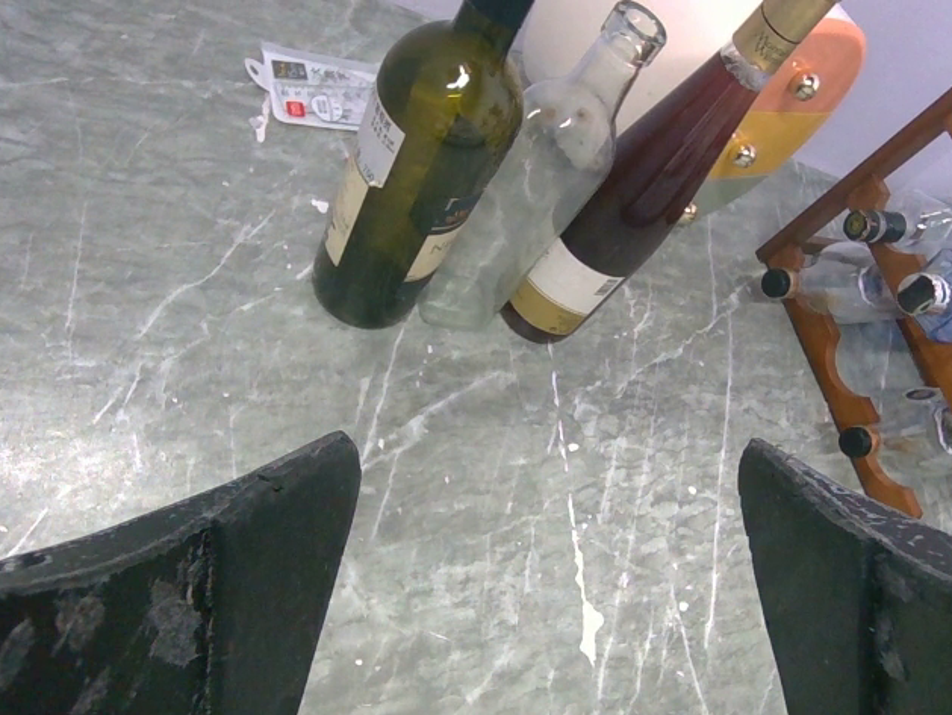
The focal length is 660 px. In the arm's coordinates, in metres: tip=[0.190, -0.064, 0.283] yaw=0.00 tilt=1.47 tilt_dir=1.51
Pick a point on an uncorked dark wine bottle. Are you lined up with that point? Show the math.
Uncorked dark wine bottle: at (675, 140)
Spot straight below the gripper: (308, 636)
Error right in the image ≈ 0.108 m
Error up in the image ≈ 0.245 m
Image right, in the arm's axes = (cos(yaw), sin(yaw)) = (cos(0.00), sin(0.00)) = (1.000, 0.000)
Image up, in the arm's axes = (-sin(yaw), cos(yaw)) = (0.000, 1.000)
Move = error right × image right + error up × image up = 0.108 × (1.000, 0.000) + 0.245 × (0.000, 1.000) = (0.108, 0.245) m
New position = tip + move = (0.190, -0.064) + (0.108, 0.245) = (0.298, 0.181) m
Distance to move = √(0.108² + 0.245²) = 0.268 m
Lined up (within 0.02 m)? 0.268 ≥ 0.02, so no
